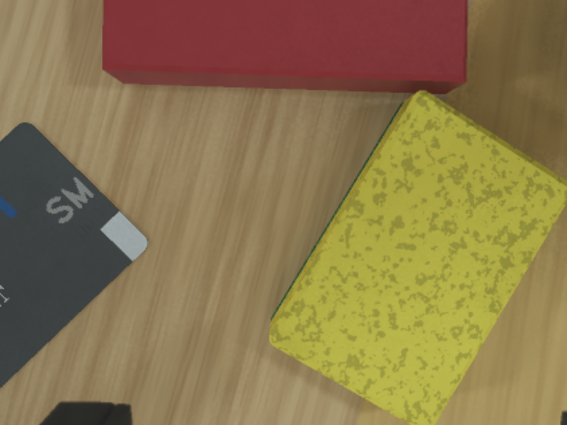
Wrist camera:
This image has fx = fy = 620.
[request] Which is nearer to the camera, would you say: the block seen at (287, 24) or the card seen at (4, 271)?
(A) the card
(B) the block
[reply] B
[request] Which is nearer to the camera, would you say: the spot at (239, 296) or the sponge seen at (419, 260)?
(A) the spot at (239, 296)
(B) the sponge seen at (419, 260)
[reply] B
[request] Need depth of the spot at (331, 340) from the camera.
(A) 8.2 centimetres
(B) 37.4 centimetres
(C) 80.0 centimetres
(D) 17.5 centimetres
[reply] D
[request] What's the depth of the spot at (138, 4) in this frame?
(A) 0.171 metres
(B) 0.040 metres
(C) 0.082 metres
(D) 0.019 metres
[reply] A
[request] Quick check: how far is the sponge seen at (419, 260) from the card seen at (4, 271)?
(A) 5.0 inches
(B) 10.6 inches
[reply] A
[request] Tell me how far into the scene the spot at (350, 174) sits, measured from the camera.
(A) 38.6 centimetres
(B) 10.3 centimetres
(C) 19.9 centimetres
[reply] C
